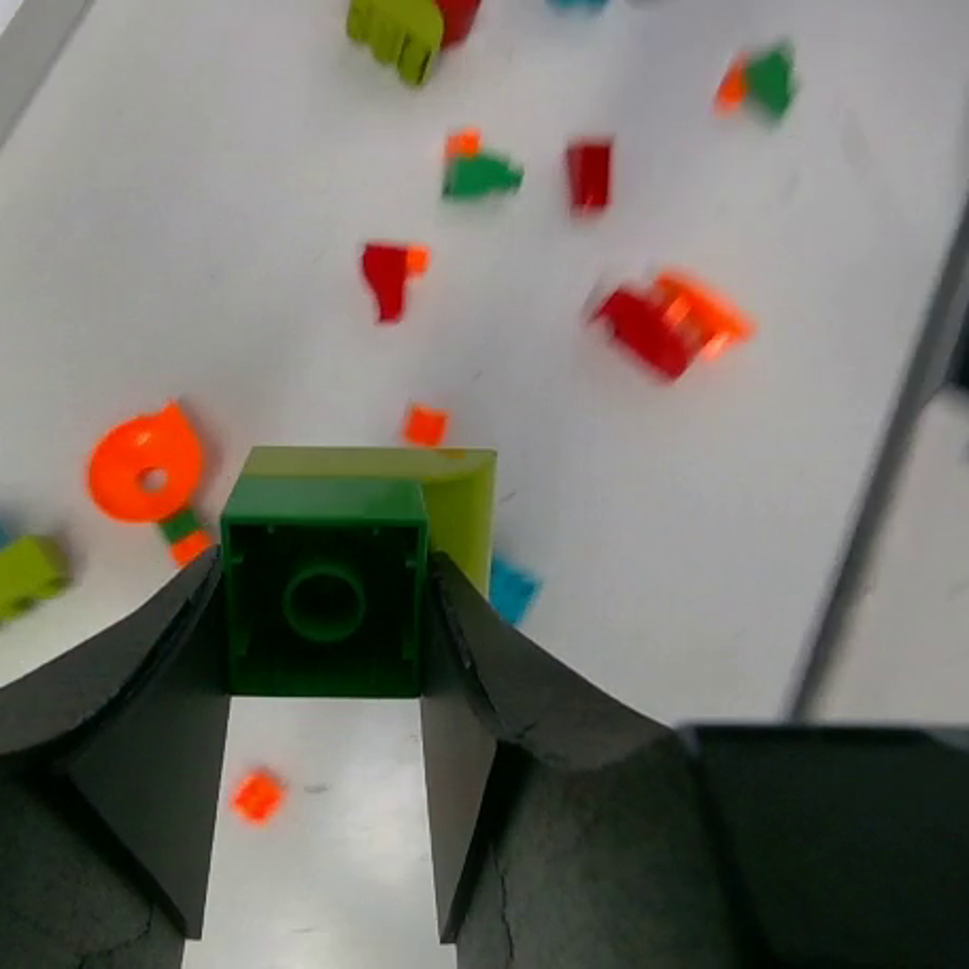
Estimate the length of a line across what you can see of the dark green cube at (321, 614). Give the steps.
Physical size ≈ 3.5 cm
Endpoints: (319, 694), (326, 478)
Size in pixels = √((326 - 319)² + (694 - 478)²) = 216 px
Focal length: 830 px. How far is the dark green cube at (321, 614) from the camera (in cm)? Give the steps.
Distance from the camera = focal length × physical size / size in pixels = 830 × 3.5 / 216 = 13.4 cm
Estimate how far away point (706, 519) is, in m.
0.389
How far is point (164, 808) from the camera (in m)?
0.090
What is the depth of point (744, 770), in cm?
3.3
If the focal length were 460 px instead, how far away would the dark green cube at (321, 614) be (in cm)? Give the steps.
Distance from the camera = focal length × physical size / size in pixels = 460 × 3.5 / 216 = 7.5 cm
